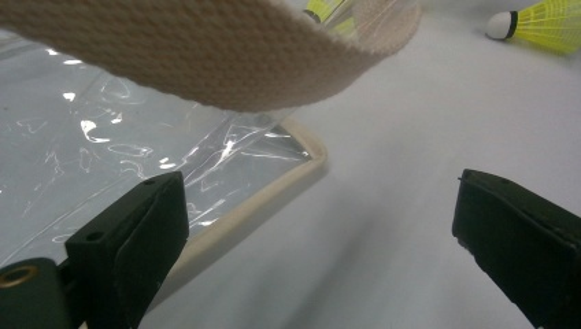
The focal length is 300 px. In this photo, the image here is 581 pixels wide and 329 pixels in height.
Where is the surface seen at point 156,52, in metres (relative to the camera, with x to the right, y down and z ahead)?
(-0.020, -0.017, 0.045)

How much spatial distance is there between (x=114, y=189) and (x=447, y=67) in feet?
0.939

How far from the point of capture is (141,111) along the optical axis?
20.1cm

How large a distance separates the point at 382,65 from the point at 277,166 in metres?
0.158

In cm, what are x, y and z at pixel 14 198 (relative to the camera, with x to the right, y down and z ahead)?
(-14.1, 1.7, 15.1)

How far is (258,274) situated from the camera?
0.136 meters

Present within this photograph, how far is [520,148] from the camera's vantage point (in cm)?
20.9

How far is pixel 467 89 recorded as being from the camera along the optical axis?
0.253 m

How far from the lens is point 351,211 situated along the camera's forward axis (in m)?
0.162

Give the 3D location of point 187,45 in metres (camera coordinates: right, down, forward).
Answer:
(-0.016, -0.018, 0.044)

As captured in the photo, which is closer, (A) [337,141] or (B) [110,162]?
(B) [110,162]

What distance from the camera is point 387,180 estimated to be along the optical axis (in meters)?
0.180

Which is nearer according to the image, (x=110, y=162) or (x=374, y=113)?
(x=110, y=162)

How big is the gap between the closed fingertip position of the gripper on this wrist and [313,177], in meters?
0.062

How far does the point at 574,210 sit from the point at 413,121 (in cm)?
10.8

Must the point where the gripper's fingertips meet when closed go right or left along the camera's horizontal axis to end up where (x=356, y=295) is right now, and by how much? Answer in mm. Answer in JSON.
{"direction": "right", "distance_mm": 20}

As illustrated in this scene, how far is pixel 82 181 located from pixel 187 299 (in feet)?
0.298

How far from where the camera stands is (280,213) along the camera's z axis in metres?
0.158

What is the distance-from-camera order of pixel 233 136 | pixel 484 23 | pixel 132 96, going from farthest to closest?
pixel 484 23 > pixel 132 96 > pixel 233 136

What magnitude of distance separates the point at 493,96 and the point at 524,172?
0.281 ft

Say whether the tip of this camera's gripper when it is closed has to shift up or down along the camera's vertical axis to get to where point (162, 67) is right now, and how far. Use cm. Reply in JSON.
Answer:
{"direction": "up", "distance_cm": 2.3}

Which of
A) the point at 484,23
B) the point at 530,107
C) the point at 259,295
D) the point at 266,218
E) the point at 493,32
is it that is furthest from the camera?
the point at 484,23

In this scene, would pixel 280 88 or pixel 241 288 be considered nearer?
pixel 280 88

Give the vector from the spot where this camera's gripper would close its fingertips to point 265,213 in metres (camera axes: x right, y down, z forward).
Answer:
(-0.023, 0.018, 0.042)

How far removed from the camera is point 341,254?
0.477 ft

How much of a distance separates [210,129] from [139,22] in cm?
15.5

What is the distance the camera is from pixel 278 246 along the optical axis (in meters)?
0.146
